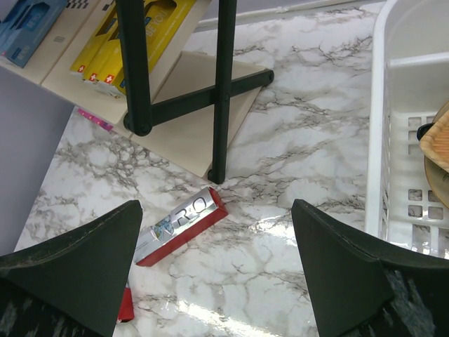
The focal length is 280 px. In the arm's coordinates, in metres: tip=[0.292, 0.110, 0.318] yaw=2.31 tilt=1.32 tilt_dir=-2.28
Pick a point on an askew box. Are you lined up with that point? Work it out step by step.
Askew box: at (203, 210)
Where the gripper would land if lowered straight down: (312, 259)
Offset right in the picture ≈ -0.158 m
Offset up in the picture ≈ 0.083 m
Picture right, in the arm's axes = (cos(yaw), sin(yaw)) = (cos(2.31), sin(2.31)) = (-0.674, 0.739)
Picture up, in the arm's axes = (-sin(yaw), cos(yaw)) = (-0.739, -0.674)
Move = offset right * picture right + offset up * picture up = -0.158 * (-0.674, 0.739) + 0.083 * (-0.739, -0.674) = (0.045, -0.173) m
Target = tip + move = (0.292, 0.110) + (0.045, -0.173) = (0.337, -0.063) m
Length of the move = sqrt(0.045^2 + (-0.173)^2) = 0.179 m
Lined up (within 0.02 m)? 0.179 >= 0.02, so no
